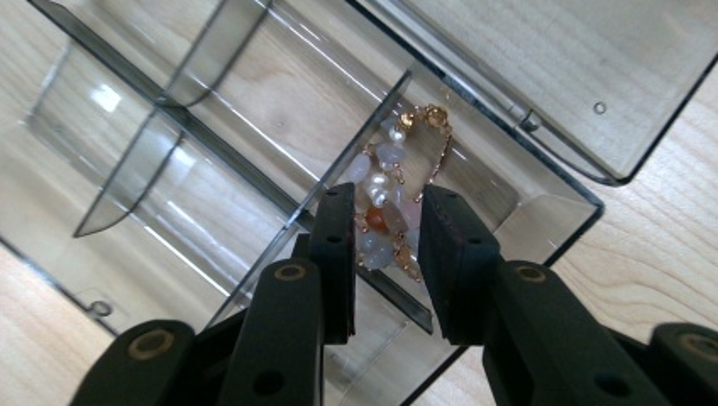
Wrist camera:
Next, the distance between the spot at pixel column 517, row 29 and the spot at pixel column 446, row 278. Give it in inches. 4.0
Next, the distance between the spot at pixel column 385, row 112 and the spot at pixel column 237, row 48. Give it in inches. 2.5
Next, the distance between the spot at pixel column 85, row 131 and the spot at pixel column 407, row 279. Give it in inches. 5.9
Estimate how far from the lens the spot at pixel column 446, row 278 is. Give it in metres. 0.079
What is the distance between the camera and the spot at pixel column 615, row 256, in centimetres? 13.4
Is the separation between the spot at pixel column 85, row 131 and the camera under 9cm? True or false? false
